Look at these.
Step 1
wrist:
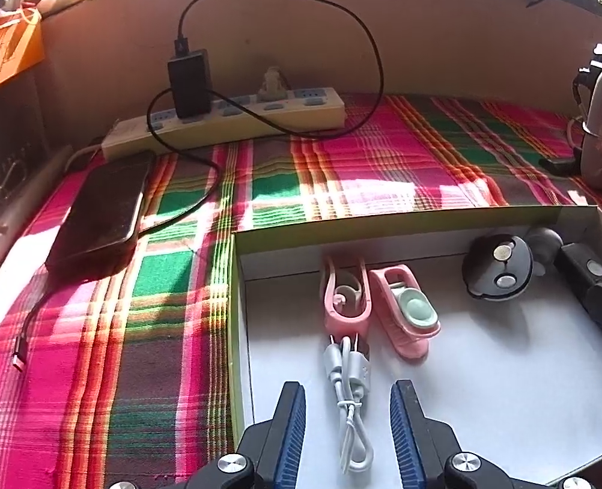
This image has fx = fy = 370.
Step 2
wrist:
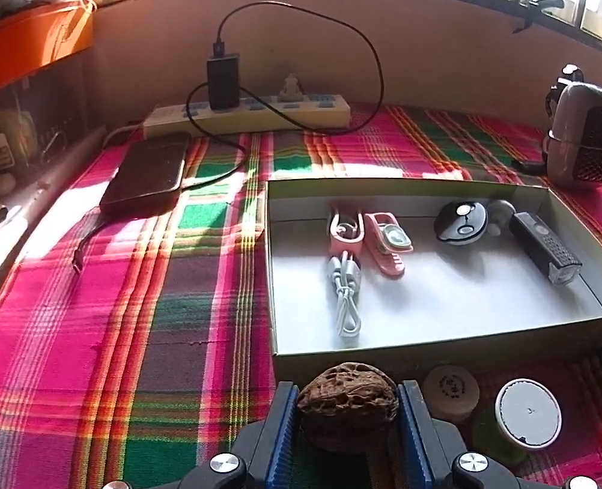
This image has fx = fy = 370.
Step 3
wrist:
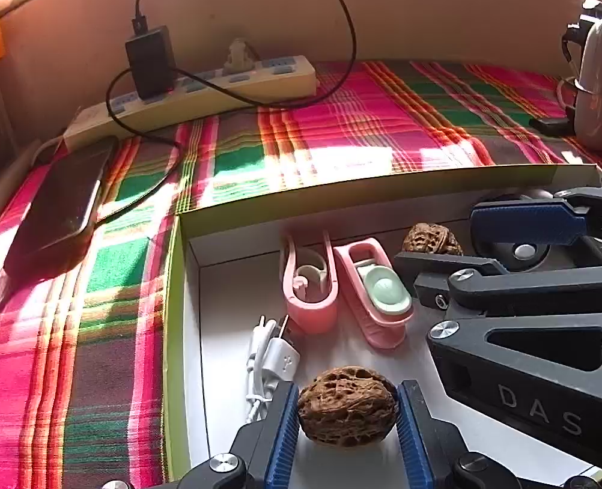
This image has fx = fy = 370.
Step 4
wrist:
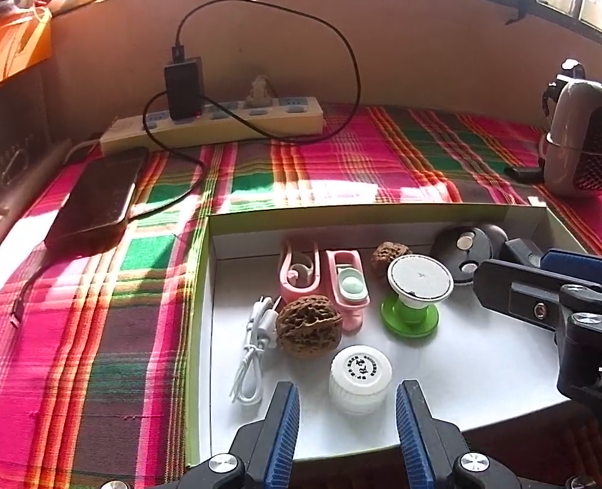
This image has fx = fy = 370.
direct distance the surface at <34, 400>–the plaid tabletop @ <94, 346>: 5.0 centimetres
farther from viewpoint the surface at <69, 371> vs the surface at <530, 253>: the surface at <530, 253>
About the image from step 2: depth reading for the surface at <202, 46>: 47.7 centimetres
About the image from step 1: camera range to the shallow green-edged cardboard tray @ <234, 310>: 15.1 centimetres
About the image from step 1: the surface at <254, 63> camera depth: 43.0 centimetres
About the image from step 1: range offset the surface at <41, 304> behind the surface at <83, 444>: 6.9 centimetres
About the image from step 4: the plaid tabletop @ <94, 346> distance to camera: 18.4 centimetres
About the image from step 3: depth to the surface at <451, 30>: 40.5 centimetres
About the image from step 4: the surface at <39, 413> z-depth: 14.8 centimetres
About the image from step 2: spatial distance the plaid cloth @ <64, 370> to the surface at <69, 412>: 2.9 centimetres
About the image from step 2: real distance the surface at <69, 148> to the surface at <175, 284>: 37.5 centimetres
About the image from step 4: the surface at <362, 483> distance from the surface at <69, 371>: 16.4 centimetres
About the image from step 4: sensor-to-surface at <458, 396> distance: 15.6 centimetres
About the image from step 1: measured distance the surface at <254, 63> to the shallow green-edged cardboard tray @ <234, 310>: 38.2 centimetres
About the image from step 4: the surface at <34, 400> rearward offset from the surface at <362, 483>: 2.7 centimetres
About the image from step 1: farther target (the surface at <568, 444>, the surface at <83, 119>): the surface at <83, 119>
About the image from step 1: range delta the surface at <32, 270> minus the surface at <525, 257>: 6.0 centimetres
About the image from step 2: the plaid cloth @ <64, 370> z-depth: 17.3 centimetres
